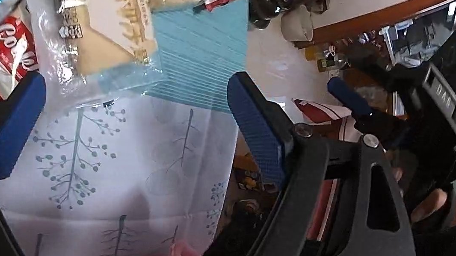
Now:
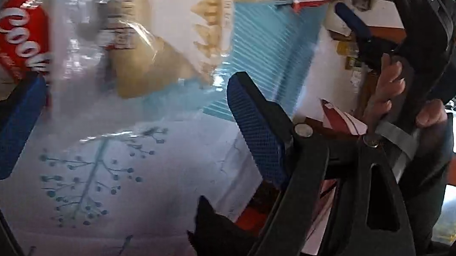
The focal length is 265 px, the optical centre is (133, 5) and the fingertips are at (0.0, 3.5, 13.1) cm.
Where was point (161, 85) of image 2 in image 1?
[108, 66]
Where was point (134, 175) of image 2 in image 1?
[108, 151]
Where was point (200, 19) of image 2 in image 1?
[124, 19]
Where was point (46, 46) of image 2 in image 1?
[29, 47]
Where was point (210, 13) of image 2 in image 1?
[131, 15]
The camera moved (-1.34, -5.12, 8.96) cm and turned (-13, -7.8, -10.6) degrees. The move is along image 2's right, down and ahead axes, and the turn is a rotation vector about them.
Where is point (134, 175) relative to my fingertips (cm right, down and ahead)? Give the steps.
In image 1: (108, 151)
Lens distortion: too large to triangulate
Estimated depth ≈ 18.8 cm
Right of the camera ≈ 0.1 cm
Down from the camera ≈ 14.2 cm
From the fingertips = (right, down, depth) − fingertips = (0.1, 14.2, 18.8) − (0.0, 3.5, 13.1) = (0.1, 10.7, 5.7) cm
Between the fingers? no
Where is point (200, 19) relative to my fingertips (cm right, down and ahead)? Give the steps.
In image 1: (124, 19)
Lens distortion: small
Corrected for the turn = (124, 19) rotated by (13, 7.8, 10.6) degrees = (163, -40)
Shift in y = -40 − 19 = -59 px
Pixels from centre = -40 − 5 = -45 px
Depth = (focal length × move down − pixels from centre × move ahead) / shift = (265 × (-5.12) − (-45) × 8.96) / (-59) = (-1356.8 − (-403.2)) / (-59) = -953.6 / (-59) = 16.2 cm
Right of the camera = (x − centre x) × depth / focal length = (200 − 133) × 16.2 / 265 = 4.1 cm
Down from the camera = (y − centre y) × depth / focal length = (19 − 5) × 16.2 / 265 = 0.9 cm
From the fingertips = (right, down, depth) − fingertips = (4.1, 0.9, 16.2) − (0.0, 3.5, 13.1) = (4.1, -2.6, 3.1) cm
Between the fingers? no
